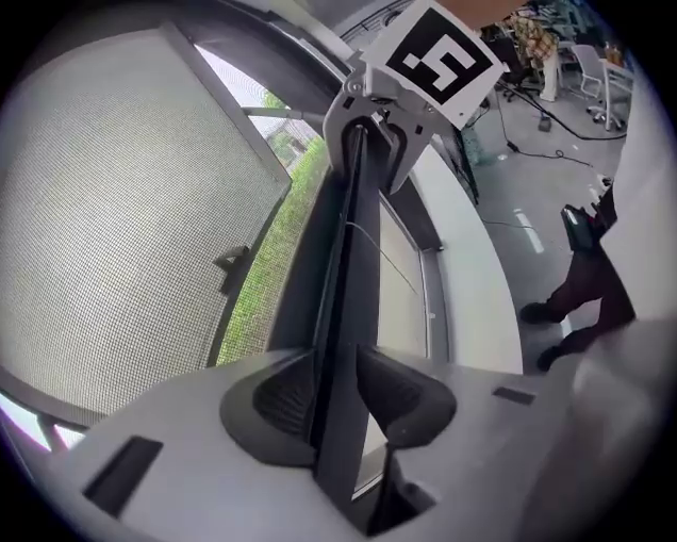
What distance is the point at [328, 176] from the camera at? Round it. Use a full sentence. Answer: Along the camera's viewing axis, the point at [328, 176] is 15 cm out.
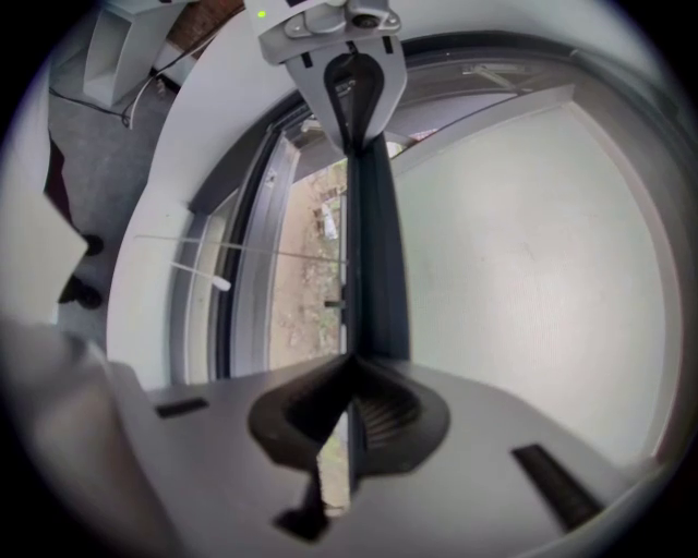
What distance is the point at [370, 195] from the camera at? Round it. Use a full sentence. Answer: Along the camera's viewing axis, the point at [370, 195] is 14 cm out.
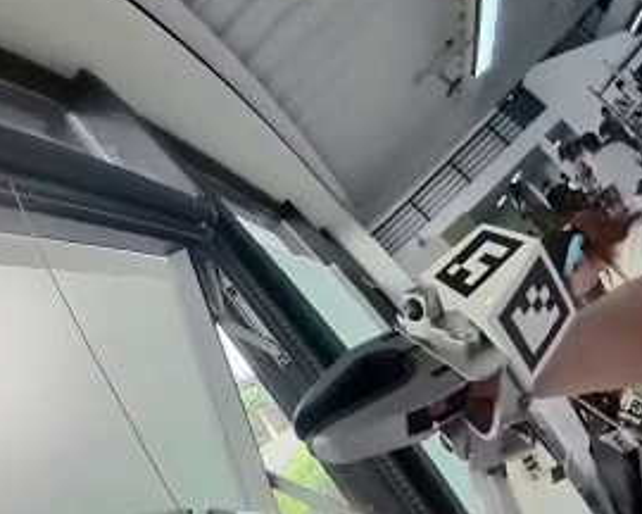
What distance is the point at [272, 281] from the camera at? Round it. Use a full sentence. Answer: Along the camera's viewing axis, the point at [272, 281] is 66 cm out.
